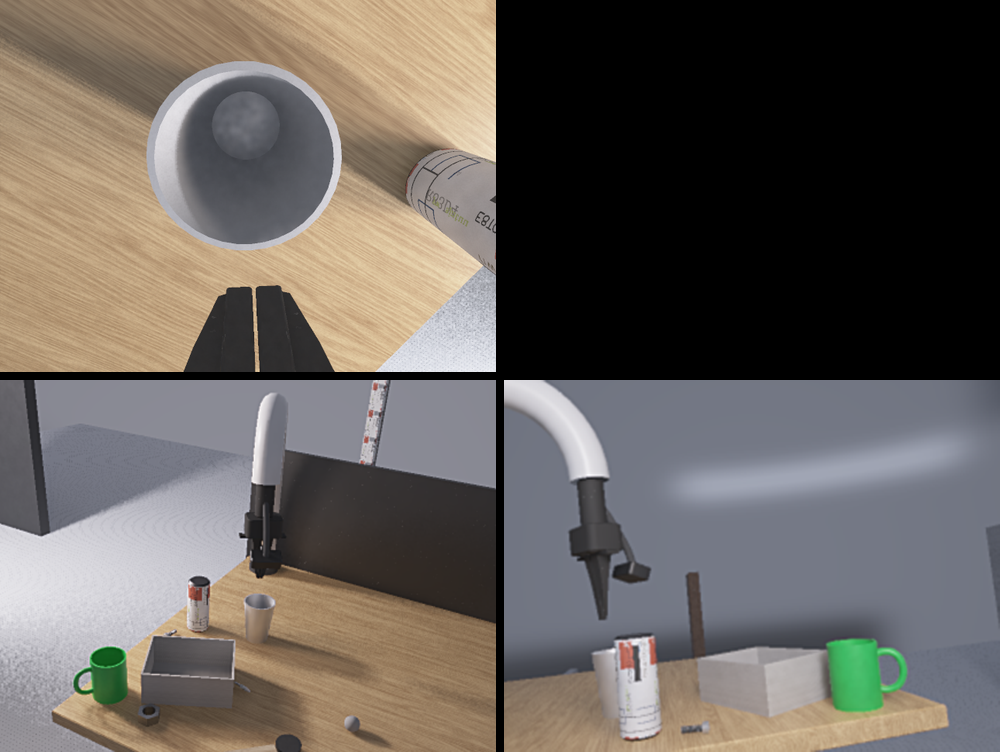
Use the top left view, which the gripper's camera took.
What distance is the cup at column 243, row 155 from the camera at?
21.9 centimeters

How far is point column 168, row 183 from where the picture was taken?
13.0 centimeters

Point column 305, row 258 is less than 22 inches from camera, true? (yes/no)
Yes

